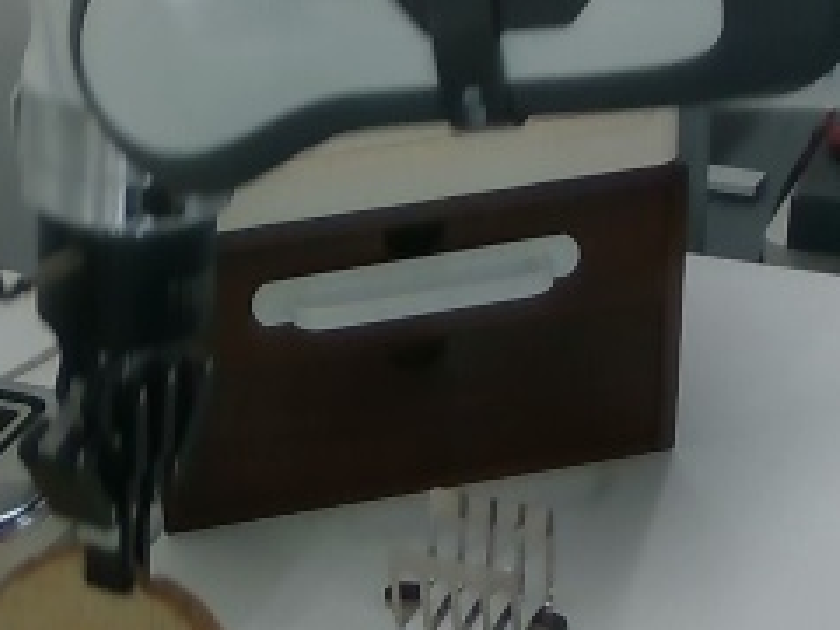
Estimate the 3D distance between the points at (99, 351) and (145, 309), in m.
0.026
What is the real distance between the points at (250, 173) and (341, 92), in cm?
5.0
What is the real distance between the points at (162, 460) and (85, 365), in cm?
8.3
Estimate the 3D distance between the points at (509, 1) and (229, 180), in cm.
11.8
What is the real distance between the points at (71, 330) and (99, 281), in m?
0.027
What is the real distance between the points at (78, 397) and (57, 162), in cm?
10.1
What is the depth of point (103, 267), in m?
0.854
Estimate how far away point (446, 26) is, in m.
0.655
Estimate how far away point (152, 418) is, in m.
0.925
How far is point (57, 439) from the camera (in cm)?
87.1
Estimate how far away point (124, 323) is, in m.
0.864
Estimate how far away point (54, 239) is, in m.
0.862
